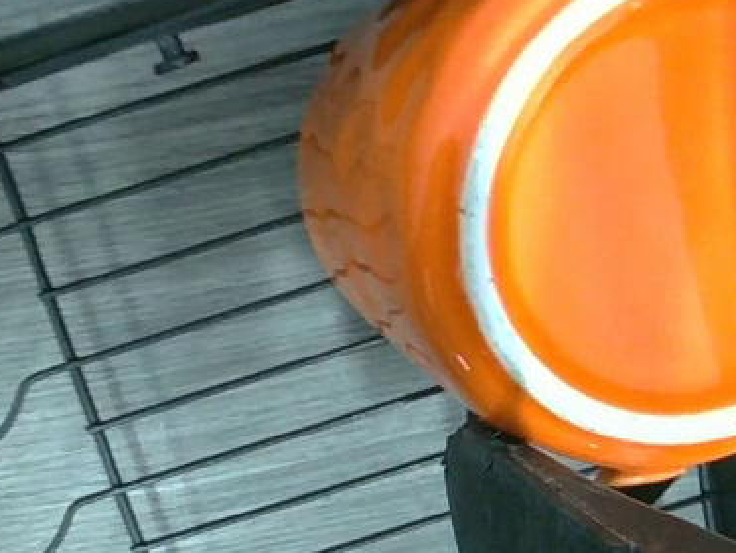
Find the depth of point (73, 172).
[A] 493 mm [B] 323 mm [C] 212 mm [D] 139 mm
[C]

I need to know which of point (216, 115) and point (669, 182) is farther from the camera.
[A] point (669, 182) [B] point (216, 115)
[B]

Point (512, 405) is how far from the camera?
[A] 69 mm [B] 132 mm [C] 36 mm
[B]

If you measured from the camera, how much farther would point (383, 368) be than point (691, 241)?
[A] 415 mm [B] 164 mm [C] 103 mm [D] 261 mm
[C]

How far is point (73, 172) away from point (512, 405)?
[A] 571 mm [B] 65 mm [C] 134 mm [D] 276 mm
[C]

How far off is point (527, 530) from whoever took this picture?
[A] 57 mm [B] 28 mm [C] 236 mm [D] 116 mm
[D]

